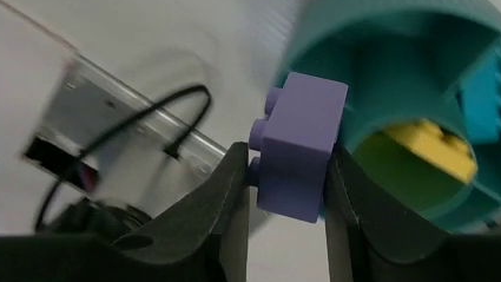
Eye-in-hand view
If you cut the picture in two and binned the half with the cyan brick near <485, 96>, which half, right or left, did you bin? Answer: right
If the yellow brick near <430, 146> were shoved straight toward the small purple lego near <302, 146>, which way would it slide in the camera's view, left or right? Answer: left
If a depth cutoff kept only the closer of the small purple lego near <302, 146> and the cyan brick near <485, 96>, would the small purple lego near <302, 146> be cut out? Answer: no
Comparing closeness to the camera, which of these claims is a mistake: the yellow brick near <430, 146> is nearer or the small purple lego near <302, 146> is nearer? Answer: the yellow brick is nearer
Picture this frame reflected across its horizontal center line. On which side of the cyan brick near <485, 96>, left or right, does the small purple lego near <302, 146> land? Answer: left
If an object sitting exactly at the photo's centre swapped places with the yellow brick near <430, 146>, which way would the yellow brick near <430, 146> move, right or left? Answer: left
